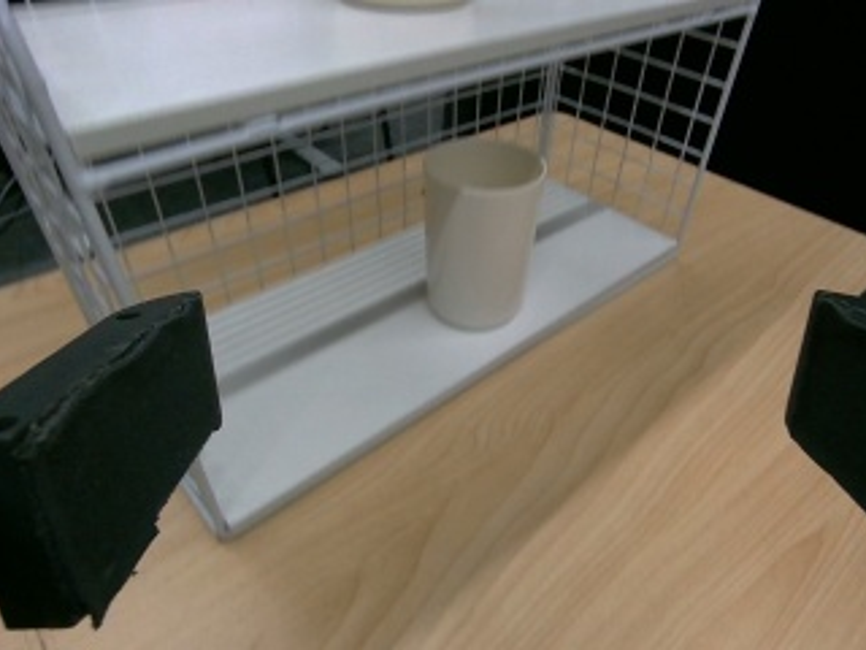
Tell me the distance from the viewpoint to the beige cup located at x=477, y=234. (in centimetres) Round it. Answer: Approximately 33 cm
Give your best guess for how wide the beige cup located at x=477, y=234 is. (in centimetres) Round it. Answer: Approximately 6 cm
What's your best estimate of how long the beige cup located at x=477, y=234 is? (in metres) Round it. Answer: Approximately 0.12 m
